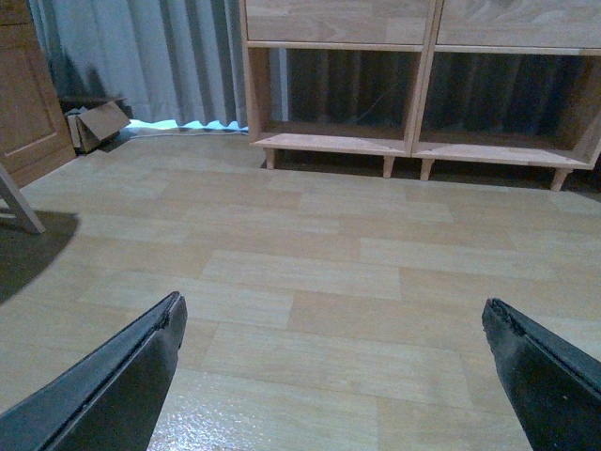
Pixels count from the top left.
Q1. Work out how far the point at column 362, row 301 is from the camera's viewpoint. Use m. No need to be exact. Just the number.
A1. 0.85

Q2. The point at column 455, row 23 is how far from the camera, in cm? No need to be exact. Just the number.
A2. 113

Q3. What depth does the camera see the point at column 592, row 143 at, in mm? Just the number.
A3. 1323

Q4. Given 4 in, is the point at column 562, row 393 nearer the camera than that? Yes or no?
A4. yes

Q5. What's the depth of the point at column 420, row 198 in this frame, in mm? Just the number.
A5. 1273

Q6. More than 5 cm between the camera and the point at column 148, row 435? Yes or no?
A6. yes

